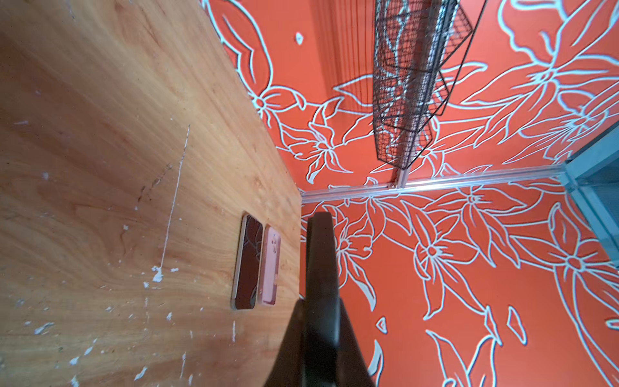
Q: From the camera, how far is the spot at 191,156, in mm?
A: The depth is 287 mm.
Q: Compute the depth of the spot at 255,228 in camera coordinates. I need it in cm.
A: Close to 42.4 cm.
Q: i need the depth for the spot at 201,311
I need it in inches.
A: I'd say 10.7 in.
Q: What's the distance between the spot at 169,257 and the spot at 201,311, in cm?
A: roughly 8.5 cm
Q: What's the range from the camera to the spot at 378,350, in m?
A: Roughly 0.657 m.
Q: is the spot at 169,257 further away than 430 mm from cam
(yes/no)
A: No
